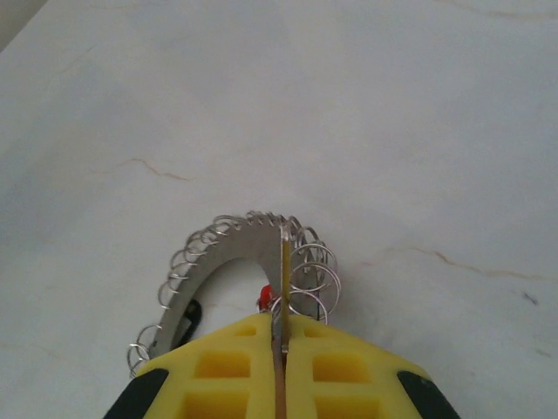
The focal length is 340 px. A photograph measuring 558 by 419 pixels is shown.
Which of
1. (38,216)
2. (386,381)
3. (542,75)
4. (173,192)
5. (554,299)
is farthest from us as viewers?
(38,216)

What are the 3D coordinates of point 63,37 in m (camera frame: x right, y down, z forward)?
(-0.288, -0.231, 0.456)

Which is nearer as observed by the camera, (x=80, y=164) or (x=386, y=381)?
(x=386, y=381)

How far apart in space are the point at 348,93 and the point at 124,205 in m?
0.201

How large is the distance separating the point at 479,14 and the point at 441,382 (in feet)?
0.768

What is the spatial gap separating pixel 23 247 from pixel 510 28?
0.428 meters

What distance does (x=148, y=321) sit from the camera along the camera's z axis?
235 mm

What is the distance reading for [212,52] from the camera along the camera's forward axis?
0.323 meters

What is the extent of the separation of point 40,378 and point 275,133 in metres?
0.251

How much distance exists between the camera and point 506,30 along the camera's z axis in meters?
0.219

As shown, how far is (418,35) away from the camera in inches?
9.59

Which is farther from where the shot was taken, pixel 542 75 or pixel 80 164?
pixel 80 164

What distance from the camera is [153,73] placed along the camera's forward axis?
0.345 m

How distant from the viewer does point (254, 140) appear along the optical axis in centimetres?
26.2

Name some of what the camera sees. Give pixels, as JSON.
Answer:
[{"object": "thin yellowish strip", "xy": [285, 262]}]

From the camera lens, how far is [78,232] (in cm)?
29.6

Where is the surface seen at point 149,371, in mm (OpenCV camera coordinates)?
(-24, 30, 63)

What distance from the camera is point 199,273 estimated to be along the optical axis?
0.227 meters
